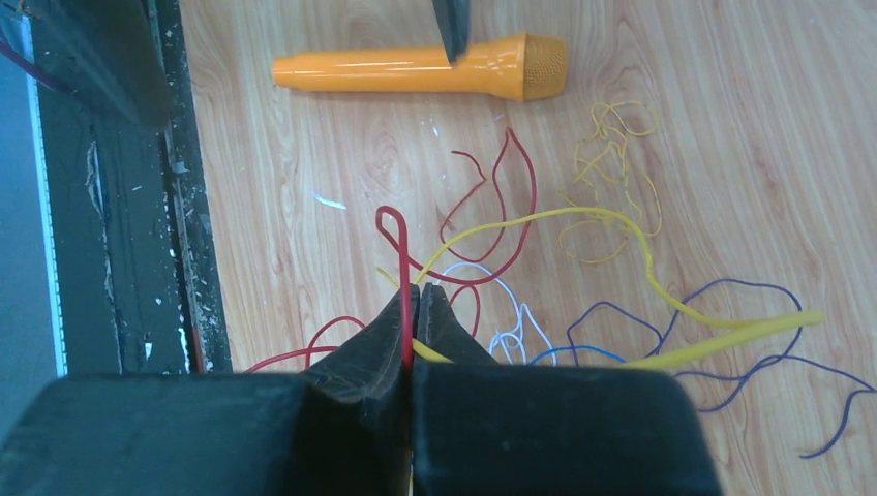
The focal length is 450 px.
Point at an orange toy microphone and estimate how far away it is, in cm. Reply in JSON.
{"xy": [510, 67], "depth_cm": 31.2}
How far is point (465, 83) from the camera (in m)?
0.333
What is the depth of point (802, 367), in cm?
30.6
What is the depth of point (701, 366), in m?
0.316
